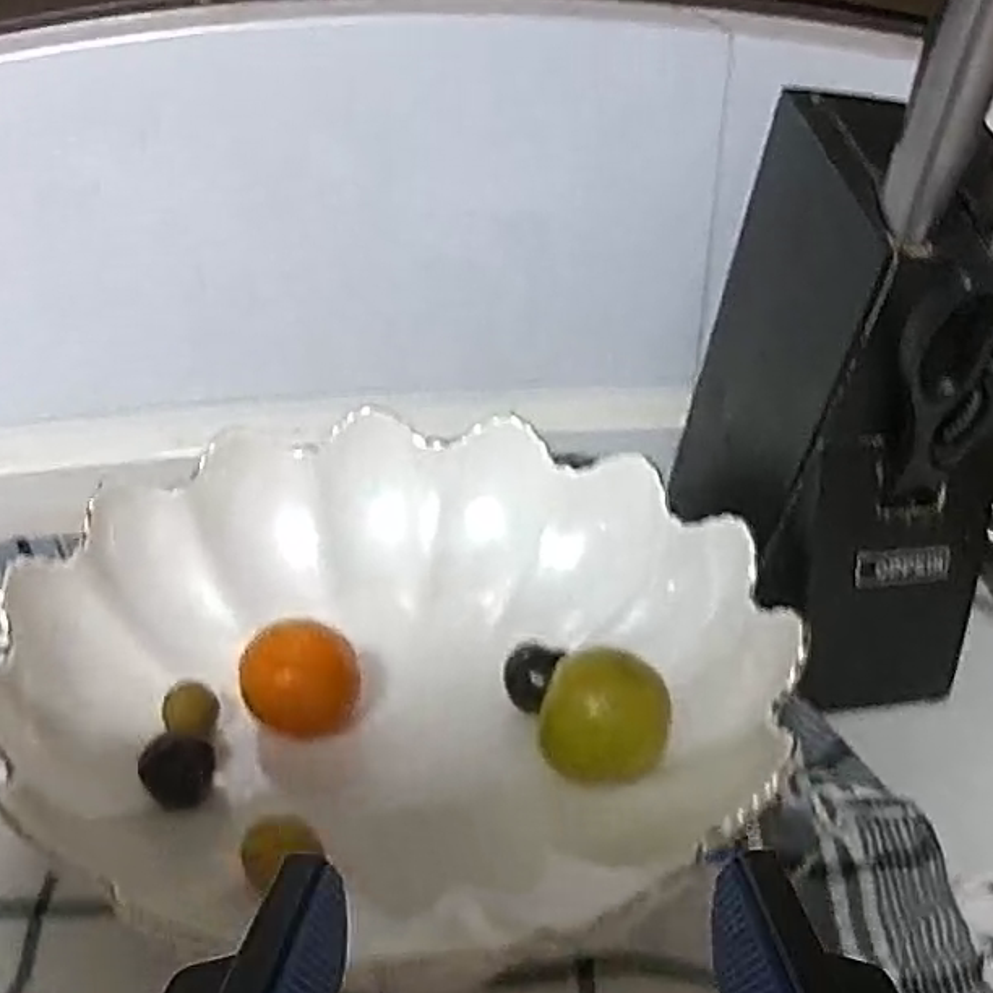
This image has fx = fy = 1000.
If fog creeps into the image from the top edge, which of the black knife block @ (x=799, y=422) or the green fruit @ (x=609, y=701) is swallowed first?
The black knife block
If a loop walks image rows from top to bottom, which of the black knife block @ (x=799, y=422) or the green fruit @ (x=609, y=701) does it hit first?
The black knife block
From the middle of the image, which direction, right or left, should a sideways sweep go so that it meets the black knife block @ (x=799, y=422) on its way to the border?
Right
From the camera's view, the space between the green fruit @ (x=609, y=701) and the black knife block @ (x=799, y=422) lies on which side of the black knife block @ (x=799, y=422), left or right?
Left
